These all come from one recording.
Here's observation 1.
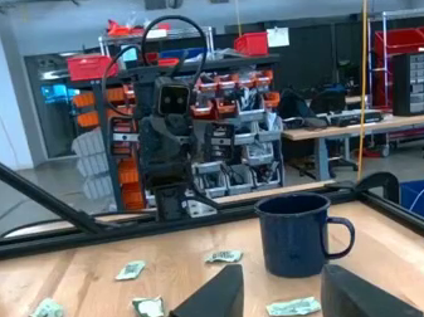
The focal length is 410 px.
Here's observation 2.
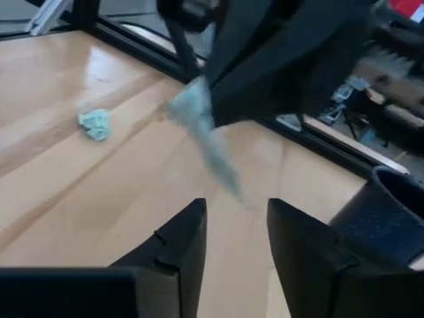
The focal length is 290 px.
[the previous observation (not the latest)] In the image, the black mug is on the right.
